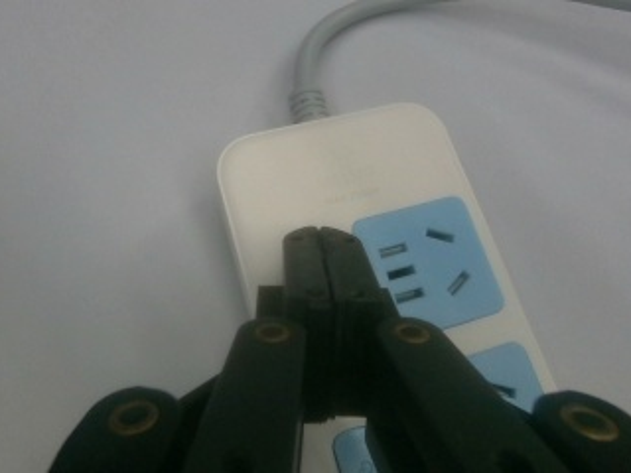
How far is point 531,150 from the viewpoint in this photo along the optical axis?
17.3 centimetres

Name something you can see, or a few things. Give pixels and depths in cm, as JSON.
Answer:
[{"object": "white power strip", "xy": [355, 198], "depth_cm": 12.1}]

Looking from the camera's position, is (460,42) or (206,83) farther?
(460,42)

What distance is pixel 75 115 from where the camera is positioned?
0.145 meters

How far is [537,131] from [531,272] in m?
0.059

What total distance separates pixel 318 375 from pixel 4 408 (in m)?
0.101

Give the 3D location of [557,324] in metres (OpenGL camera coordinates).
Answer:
(0.082, -0.030, -0.153)

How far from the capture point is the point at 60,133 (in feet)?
0.468

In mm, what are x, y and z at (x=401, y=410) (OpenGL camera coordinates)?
(12, -25, -63)

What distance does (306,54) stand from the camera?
16.0cm

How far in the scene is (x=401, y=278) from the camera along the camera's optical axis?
0.116m

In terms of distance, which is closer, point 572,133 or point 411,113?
point 411,113

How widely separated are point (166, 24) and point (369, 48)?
8.1 cm

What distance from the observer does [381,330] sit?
74mm

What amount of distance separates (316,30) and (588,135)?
0.380ft

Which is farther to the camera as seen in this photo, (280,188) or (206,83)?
(206,83)

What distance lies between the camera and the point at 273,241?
11.4 centimetres

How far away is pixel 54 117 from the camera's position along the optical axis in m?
0.144
